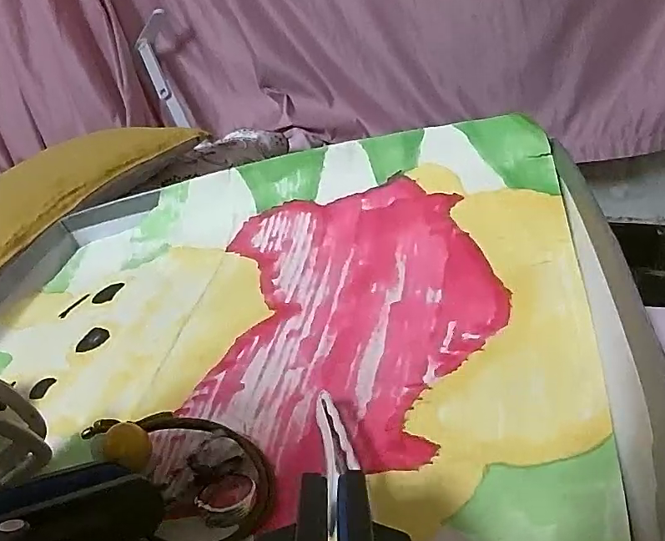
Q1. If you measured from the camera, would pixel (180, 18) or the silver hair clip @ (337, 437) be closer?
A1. the silver hair clip @ (337, 437)

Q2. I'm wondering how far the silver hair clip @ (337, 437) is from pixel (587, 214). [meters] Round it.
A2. ~0.13 metres

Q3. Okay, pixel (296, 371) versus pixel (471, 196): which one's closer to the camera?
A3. pixel (296, 371)

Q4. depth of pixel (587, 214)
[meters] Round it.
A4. ~0.19 metres

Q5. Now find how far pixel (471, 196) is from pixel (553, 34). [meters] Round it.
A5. ~0.94 metres

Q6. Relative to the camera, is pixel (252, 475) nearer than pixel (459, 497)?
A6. no

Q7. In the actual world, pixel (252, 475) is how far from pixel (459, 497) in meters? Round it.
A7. ~0.07 metres

